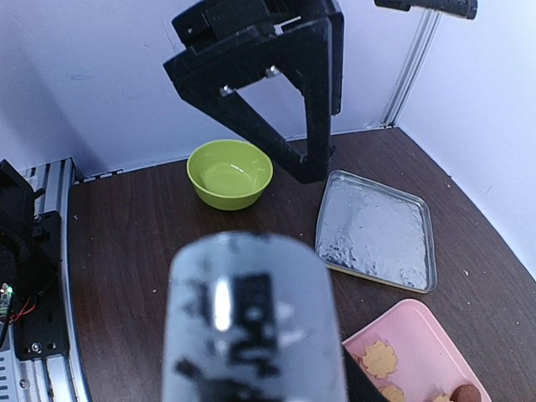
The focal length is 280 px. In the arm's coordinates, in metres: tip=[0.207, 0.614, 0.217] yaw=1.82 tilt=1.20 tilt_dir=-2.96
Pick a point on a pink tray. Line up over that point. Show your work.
Pink tray: pixel (432, 368)
Going straight down, the gripper lands at: (243, 396)
Error right in the picture ≈ 0.223 m
Error up in the picture ≈ 0.013 m
Picture right, in the arm's axes = (cos(yaw), sin(yaw)) = (cos(1.82), sin(1.82)) = (-0.247, 0.969)
Picture up, in the arm's axes = (-sin(yaw), cos(yaw)) = (-0.969, -0.247)
Move = error right * picture right + error up * picture up = 0.223 * (-0.247, 0.969) + 0.013 * (-0.969, -0.247) = (-0.068, 0.213) m
Goal = tip + move = (0.207, 0.614) + (-0.068, 0.213) = (0.139, 0.827) m
Length of the move = sqrt((-0.068)^2 + 0.213^2) = 0.224 m
Lined up to begin with (within 0.02 m)? 0.224 >= 0.02, so no
